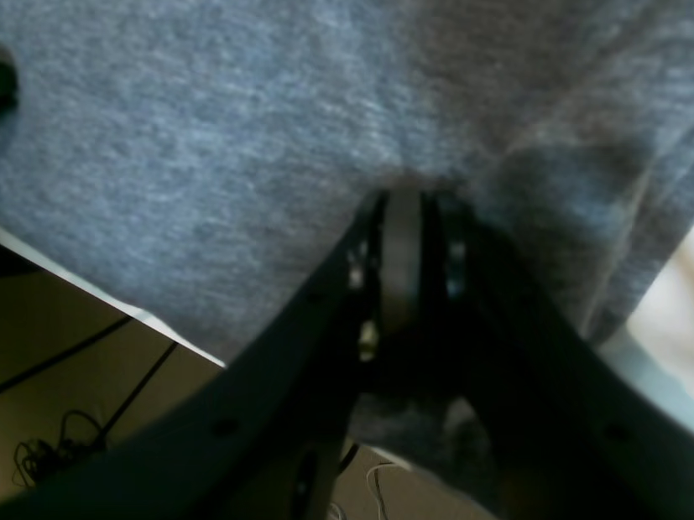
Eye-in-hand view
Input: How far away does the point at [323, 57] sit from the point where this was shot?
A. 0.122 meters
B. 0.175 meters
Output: A. 0.122 meters
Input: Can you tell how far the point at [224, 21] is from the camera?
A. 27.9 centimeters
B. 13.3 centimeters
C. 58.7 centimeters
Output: B. 13.3 centimeters
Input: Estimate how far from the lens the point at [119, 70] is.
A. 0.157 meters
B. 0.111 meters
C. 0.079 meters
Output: A. 0.157 meters
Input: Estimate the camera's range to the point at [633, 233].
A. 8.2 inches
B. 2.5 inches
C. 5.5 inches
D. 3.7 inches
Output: D. 3.7 inches
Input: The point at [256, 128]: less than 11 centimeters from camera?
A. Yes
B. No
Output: B. No
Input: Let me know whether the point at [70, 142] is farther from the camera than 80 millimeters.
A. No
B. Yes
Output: B. Yes
